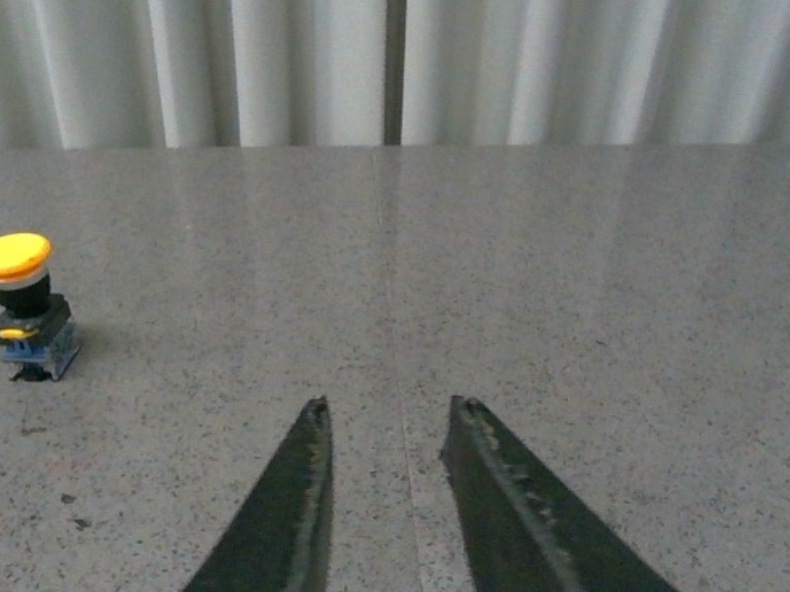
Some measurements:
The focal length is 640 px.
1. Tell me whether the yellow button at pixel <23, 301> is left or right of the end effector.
Left
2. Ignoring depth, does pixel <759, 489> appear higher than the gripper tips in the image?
No
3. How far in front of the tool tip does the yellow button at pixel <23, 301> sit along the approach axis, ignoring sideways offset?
~0.202 metres
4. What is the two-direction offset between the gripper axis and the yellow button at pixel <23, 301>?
0.160 metres left; 0.109 metres down
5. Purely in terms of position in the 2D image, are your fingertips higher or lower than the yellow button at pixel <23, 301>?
Lower
